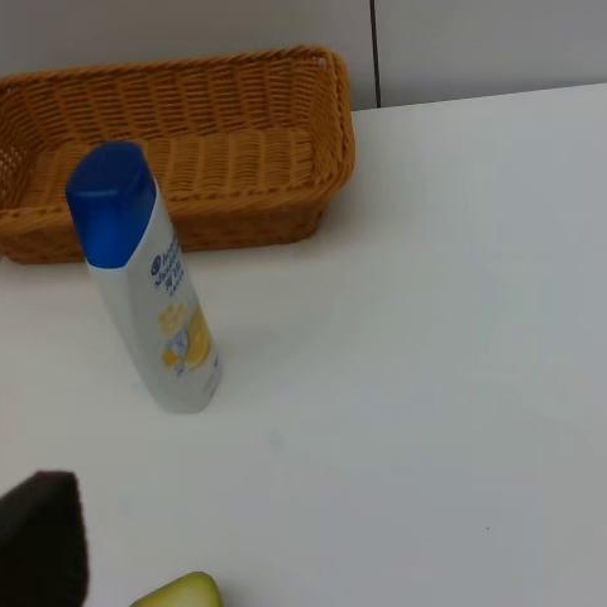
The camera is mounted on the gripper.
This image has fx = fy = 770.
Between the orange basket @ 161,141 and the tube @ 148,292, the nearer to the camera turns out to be the tube.
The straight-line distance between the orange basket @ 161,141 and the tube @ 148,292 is 333 mm.
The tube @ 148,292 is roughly 48 mm across.
